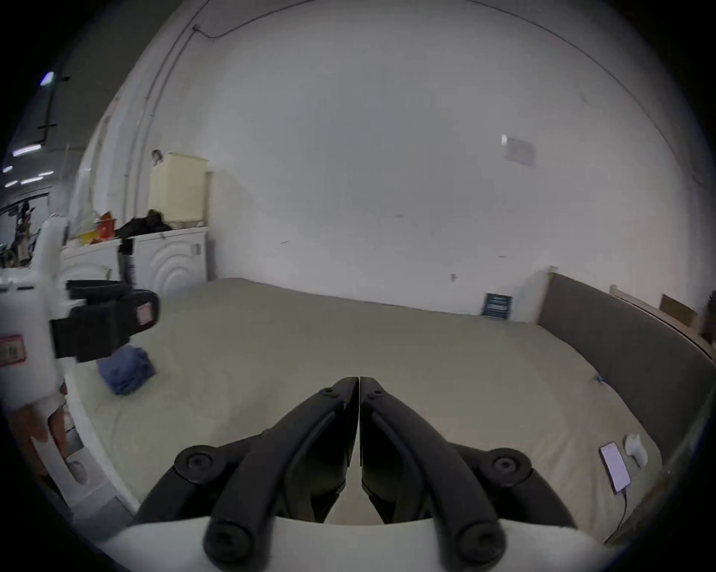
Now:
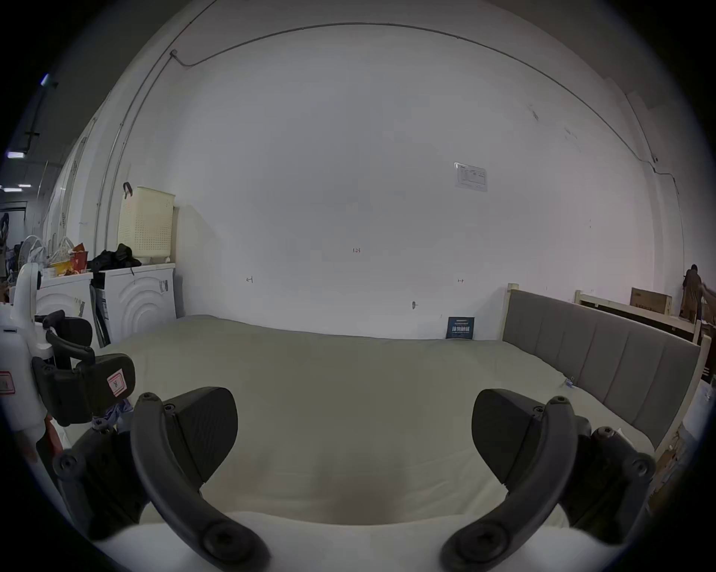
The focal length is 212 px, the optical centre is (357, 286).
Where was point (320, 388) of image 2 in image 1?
[354, 354]
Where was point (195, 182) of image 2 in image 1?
[228, 147]
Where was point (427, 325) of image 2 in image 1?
[464, 299]
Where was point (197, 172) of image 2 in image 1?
[230, 138]
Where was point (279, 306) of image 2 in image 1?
[314, 270]
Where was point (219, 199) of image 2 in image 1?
[254, 163]
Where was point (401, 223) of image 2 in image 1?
[444, 192]
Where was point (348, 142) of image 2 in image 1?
[389, 107]
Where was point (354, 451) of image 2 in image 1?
hidden
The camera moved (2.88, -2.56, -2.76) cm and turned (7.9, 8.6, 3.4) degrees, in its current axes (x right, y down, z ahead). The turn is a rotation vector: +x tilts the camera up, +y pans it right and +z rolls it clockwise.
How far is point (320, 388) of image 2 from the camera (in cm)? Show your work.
Match in image 1: (354, 354)
Lens distortion: too large to triangulate
Depth by eye ≈ 60.3 cm
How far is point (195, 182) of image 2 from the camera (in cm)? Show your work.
Match in image 1: (228, 147)
Lens distortion: too large to triangulate
Depth by eye ≈ 111.0 cm
